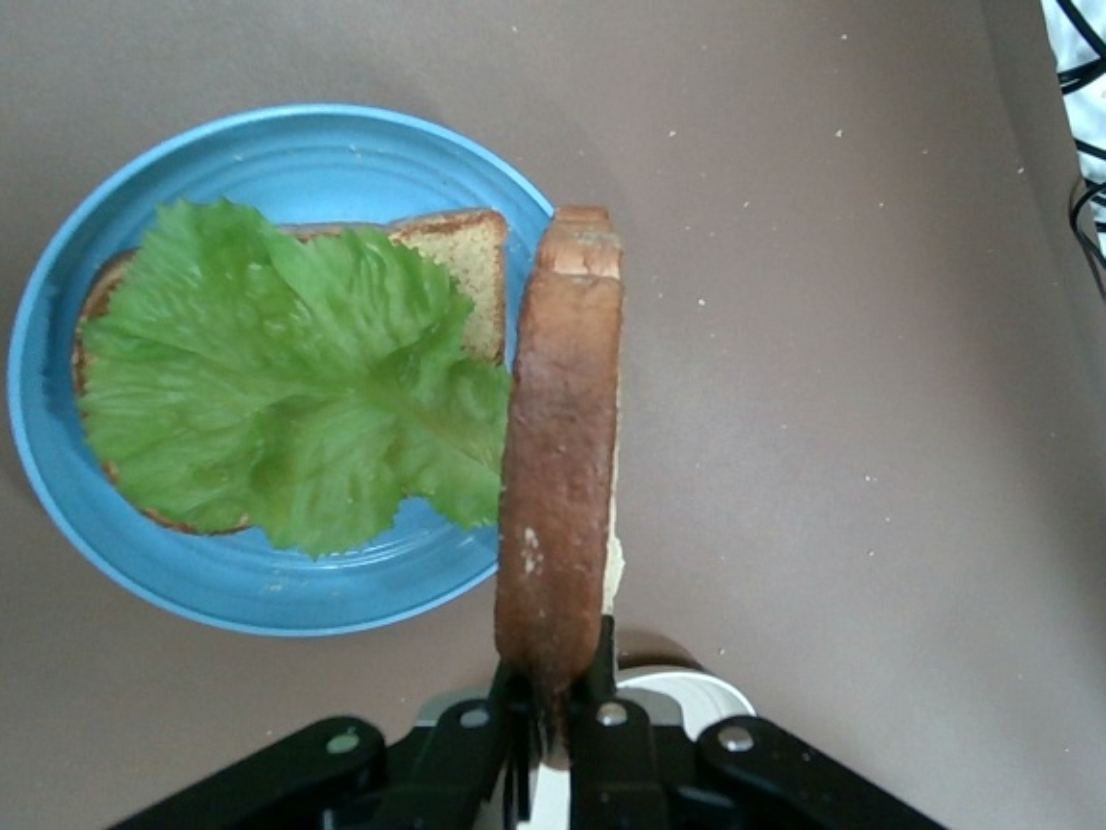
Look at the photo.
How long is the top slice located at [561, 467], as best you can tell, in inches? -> 3.9in or so.
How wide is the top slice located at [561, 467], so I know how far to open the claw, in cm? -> About 1.7cm across.
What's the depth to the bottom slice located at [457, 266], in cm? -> The camera is 27.2cm from the bottom slice located at [457, 266].
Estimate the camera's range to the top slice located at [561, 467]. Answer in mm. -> 115mm, roughly.
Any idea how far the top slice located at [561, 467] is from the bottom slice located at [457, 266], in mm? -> Close to 173mm.
